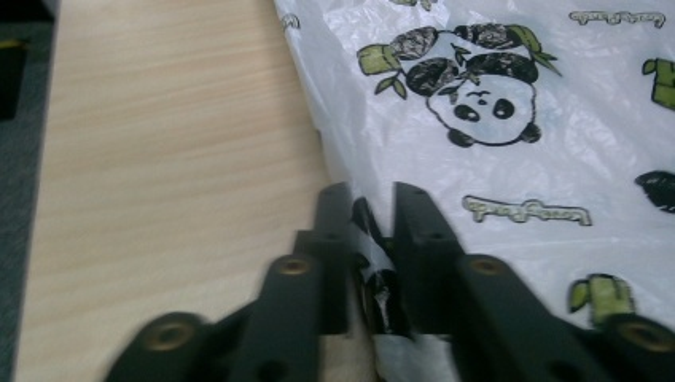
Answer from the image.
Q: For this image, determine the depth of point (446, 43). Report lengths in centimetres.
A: 16.1
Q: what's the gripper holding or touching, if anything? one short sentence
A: the edge of some white plastic with pandas printed on it is between its fingers.
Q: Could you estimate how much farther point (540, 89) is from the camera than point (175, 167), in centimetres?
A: 2.2
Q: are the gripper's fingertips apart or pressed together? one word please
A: apart
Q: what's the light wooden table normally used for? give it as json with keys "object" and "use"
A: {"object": "table", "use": "putting things on or working at"}
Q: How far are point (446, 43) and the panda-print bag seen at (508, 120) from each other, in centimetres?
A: 5.1
